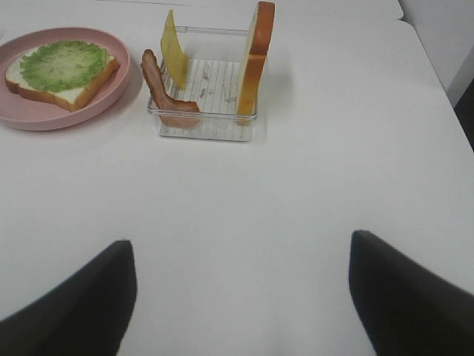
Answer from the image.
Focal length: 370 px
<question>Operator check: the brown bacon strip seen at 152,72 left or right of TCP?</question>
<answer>Left.</answer>
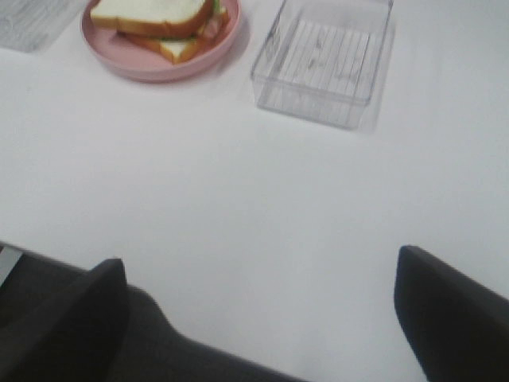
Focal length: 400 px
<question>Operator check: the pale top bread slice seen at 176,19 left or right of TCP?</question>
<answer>Left.</answer>
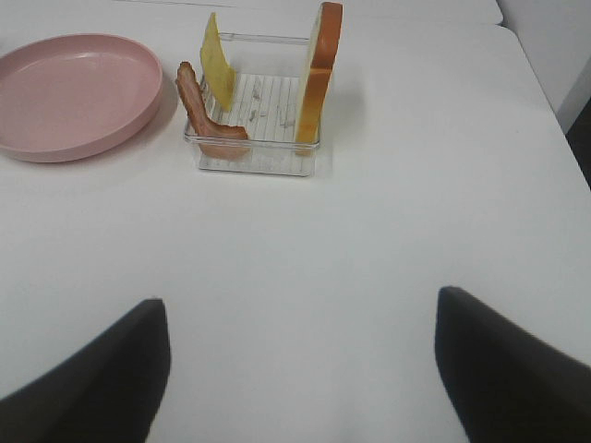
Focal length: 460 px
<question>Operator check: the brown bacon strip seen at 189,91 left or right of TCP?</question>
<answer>Left.</answer>
